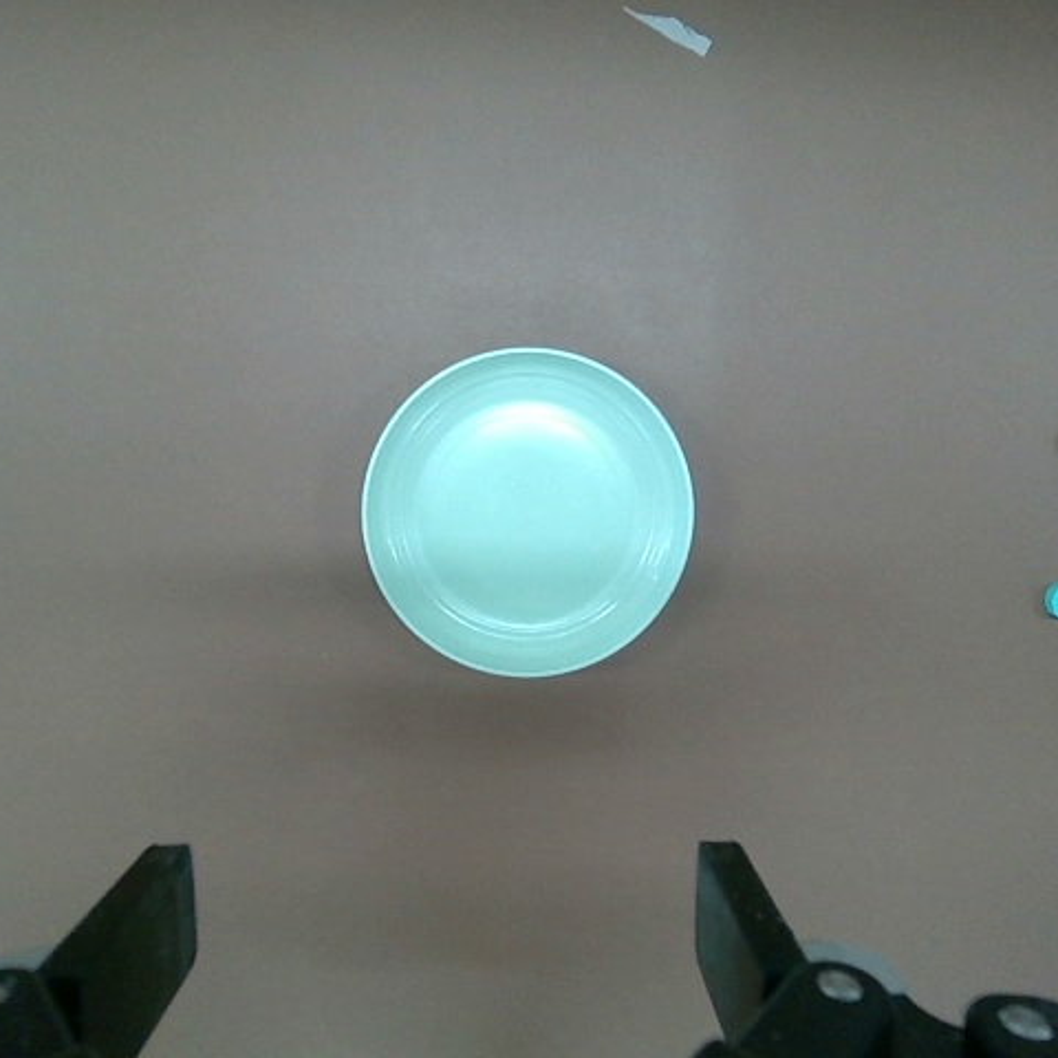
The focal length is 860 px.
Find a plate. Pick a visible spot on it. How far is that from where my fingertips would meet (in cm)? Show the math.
Where the fingertips would meet: at (447, 861), depth ≈ 16.4 cm
Plate: at (525, 497), depth ≈ 52.8 cm
Forward = object depth - fingertip depth = 52.8 - 16.4 = 36.4 cm
Right of the fingertips ≈ 2.6 cm
Down from the fingertips ≈ -8.8 cm
Total distance = sqrt(forward^2 + right^2 + down^2) = sqrt(36.4^2 + 2.6^2 + (-8.8)^2) = 37.5 cm
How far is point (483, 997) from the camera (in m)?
0.582
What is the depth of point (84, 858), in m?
0.570
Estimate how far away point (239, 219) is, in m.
0.509
